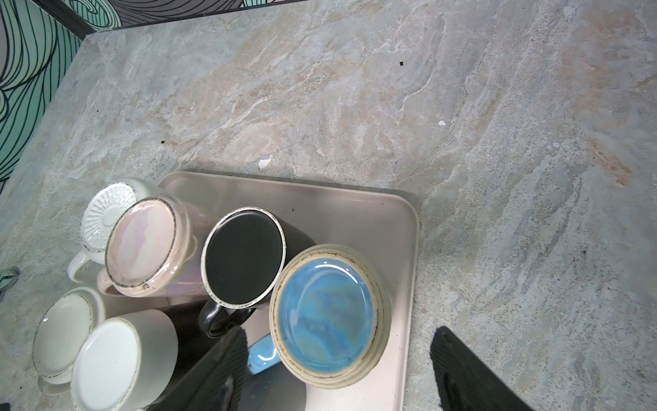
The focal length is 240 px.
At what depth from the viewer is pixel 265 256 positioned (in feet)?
0.67

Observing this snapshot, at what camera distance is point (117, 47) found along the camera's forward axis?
545 millimetres

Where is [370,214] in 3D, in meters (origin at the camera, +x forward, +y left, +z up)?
(0.289, -0.052, -0.010)

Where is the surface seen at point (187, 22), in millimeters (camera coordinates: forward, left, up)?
(516, 302, 365)

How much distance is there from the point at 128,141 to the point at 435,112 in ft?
1.67

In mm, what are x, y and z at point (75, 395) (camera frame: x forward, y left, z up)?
(196, 201, -141)

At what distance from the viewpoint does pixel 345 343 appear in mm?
150

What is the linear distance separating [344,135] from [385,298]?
0.775 feet

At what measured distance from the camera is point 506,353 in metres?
0.22

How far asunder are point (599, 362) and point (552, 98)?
267mm

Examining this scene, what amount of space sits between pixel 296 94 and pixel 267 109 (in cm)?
5.1

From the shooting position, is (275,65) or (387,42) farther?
(275,65)

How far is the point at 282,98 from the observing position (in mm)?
386

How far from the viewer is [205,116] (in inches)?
16.12

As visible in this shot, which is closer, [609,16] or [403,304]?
[403,304]

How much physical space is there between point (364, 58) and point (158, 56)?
42.8 centimetres

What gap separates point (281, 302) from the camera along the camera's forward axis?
0.17 metres

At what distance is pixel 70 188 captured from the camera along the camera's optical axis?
16.55 inches

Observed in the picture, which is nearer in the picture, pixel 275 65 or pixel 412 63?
pixel 412 63

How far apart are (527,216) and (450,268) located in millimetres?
98

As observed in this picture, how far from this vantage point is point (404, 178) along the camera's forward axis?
297mm
